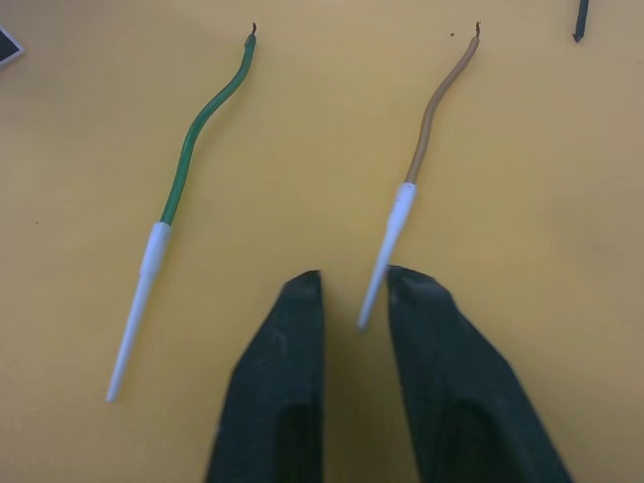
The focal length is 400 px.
1. closer one? the spot at pixel (467, 330) / the spot at pixel (276, 39)
spot at pixel (467, 330)
2. Need the farther of the spot at pixel (129, 296) and the spot at pixel (479, 35) from the camera.
spot at pixel (479, 35)
3. Find the depth of the spot at pixel (172, 363). [cm] Number only.
9.6
4. How much distance lies between the spot at pixel (479, 35) and the spot at pixel (467, 330), point to point in cm? Number only.
13.3
5. Please verify whether the lens is less than 5 centimetres from the spot at pixel (192, 307). (Y/N)
N
6. i need the depth for the spot at pixel (176, 439)
[cm] Number only.
8.8
